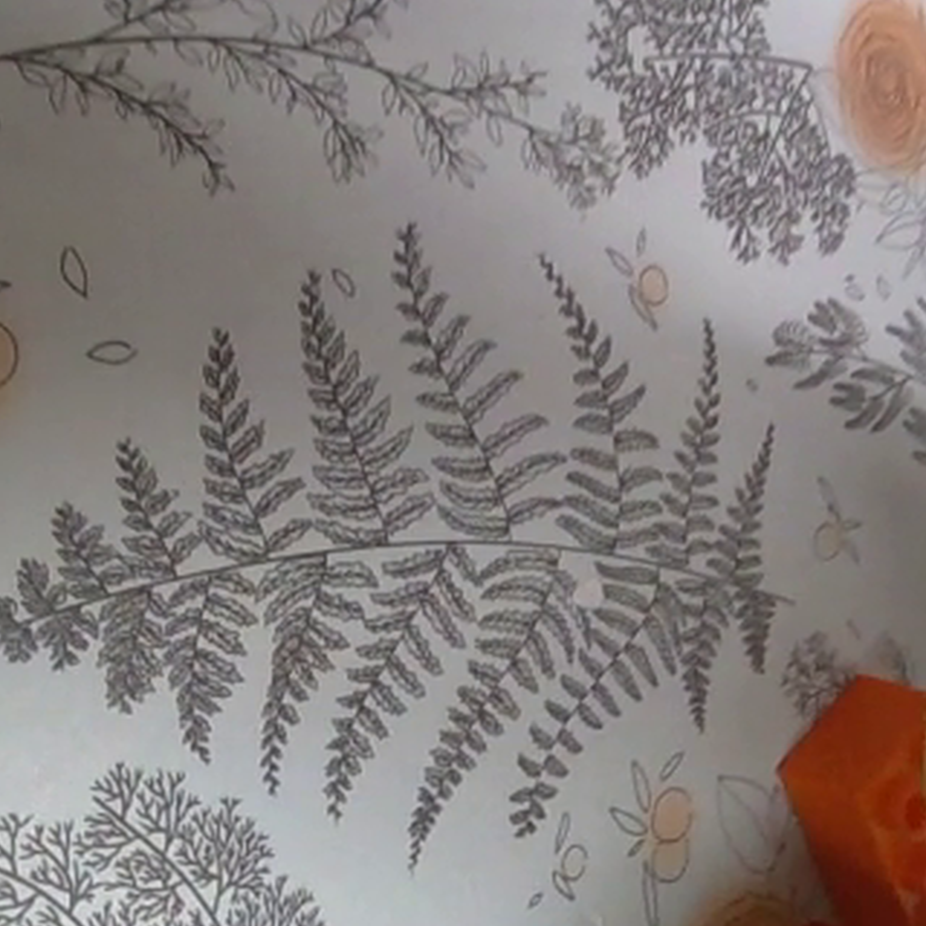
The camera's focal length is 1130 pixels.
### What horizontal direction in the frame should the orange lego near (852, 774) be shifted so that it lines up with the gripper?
left

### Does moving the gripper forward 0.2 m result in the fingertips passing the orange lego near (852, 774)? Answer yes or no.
yes

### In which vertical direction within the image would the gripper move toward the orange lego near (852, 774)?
down

